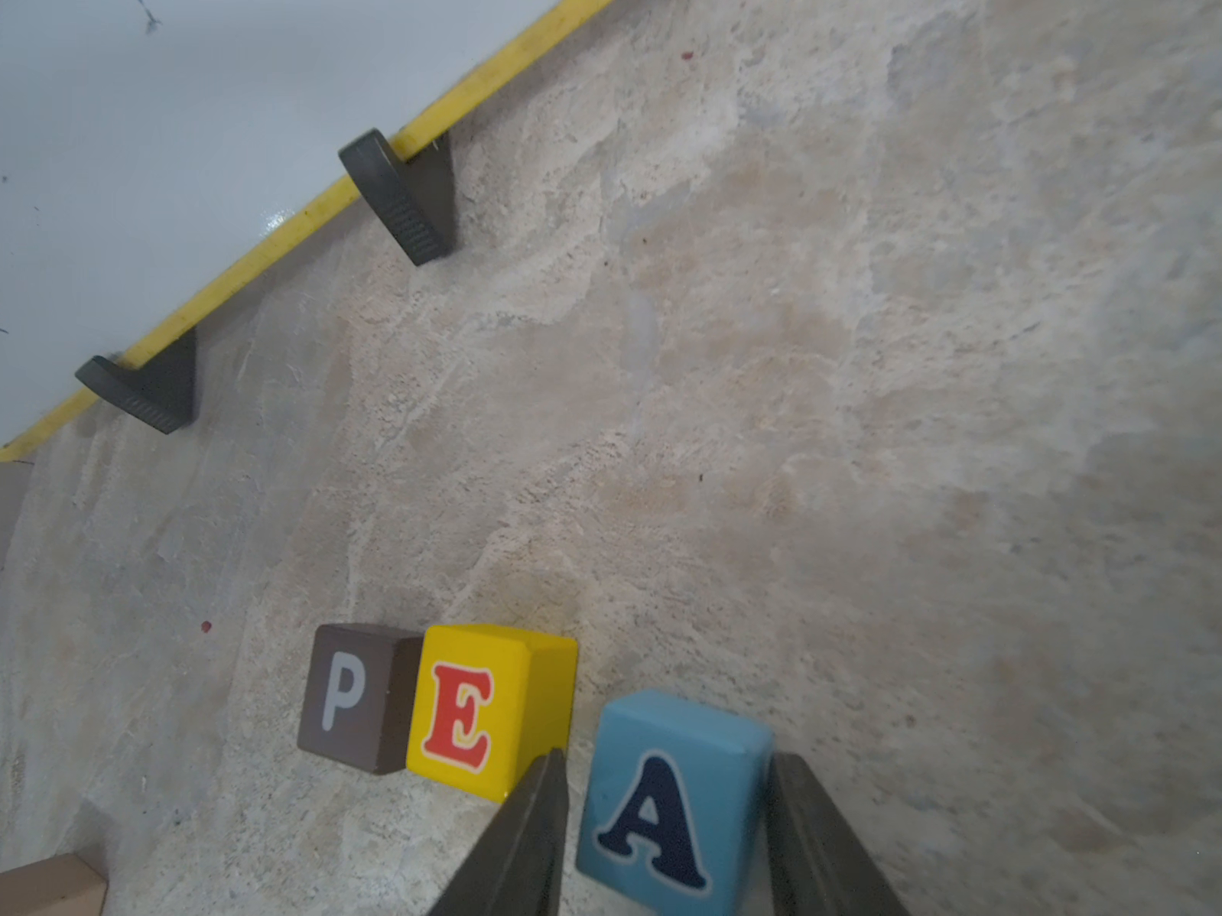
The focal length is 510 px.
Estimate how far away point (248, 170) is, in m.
0.151
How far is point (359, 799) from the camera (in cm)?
14.4
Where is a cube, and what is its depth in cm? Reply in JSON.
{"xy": [364, 659], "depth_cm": 13.0}
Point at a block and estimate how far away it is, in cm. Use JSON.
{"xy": [675, 793], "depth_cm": 8.7}
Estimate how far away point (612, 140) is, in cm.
14.7
